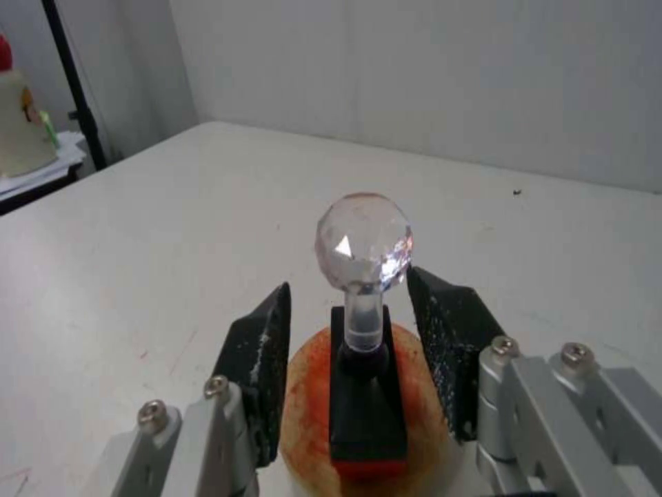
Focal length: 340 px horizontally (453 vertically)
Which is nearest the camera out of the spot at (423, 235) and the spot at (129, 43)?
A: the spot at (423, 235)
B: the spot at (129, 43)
A
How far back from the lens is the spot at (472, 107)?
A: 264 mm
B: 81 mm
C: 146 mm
A
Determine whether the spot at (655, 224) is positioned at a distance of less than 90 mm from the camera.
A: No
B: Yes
A
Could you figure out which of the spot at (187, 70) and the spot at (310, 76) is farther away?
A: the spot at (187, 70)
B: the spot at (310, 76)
A
